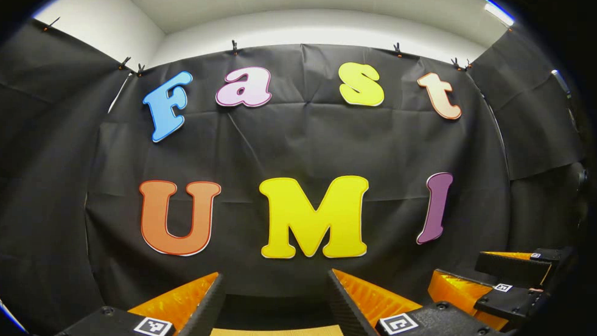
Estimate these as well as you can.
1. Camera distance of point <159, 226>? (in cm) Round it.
I'd estimate 42 cm.
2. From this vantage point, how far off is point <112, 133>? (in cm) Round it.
The depth is 43 cm.
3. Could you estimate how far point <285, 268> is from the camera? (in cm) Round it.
47 cm or so.
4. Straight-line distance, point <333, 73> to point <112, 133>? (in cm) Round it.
About 82 cm.
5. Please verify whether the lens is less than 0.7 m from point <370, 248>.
yes
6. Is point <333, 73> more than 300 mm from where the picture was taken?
yes
